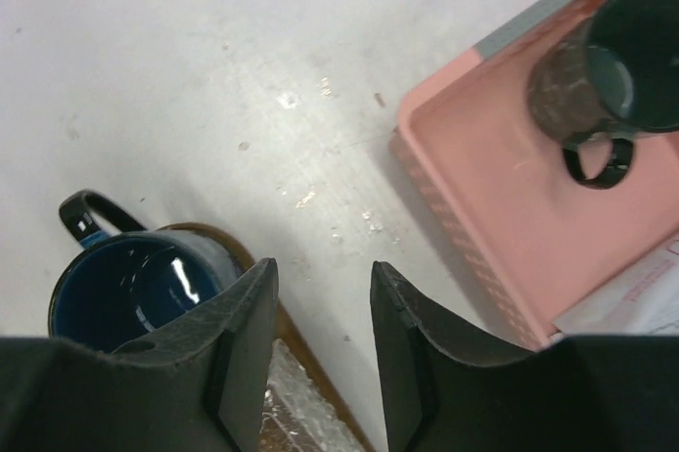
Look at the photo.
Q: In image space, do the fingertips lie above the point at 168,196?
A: No
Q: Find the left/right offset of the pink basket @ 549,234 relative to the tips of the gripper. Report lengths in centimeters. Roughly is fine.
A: Right: 18cm
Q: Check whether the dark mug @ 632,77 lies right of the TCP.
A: Yes
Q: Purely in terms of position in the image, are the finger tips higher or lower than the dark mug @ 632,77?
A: Lower
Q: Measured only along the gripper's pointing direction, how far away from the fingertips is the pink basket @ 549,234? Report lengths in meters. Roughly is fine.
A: 0.12m
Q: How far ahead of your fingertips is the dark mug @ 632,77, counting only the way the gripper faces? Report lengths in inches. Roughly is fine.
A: 8in
